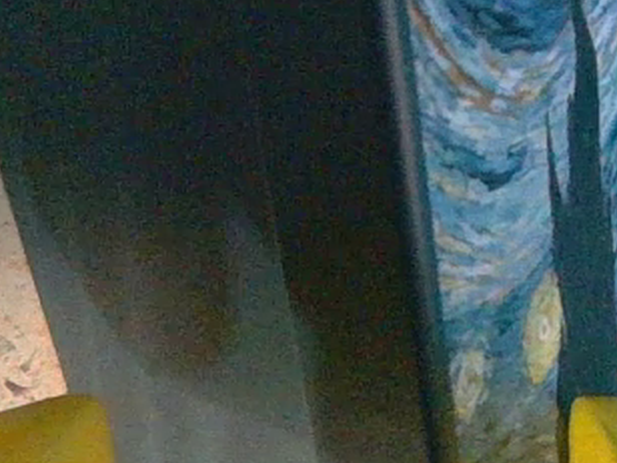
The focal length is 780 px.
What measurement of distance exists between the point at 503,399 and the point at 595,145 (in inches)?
1.19

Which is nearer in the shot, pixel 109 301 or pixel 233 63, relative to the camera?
pixel 233 63

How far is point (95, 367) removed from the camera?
0.116 metres

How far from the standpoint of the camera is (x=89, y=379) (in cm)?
12.0

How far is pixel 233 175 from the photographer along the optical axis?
0.074 m

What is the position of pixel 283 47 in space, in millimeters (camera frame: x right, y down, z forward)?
(-2, -15, 62)

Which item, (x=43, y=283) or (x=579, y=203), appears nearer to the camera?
(x=579, y=203)

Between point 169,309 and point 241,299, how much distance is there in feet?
0.049

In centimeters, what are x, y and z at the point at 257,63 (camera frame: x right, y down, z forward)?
(-0.4, -1.4, 6.5)

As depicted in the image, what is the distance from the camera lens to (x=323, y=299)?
72mm

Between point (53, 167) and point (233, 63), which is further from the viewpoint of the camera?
point (53, 167)

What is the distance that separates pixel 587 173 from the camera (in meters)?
0.086

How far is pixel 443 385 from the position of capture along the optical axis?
6.9 cm

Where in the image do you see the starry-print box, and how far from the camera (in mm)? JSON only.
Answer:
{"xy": [285, 73], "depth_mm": 63}

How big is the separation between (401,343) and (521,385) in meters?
0.021

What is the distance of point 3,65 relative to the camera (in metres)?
0.097

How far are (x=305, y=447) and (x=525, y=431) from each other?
2.3cm

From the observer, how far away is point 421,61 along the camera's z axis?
0.058m
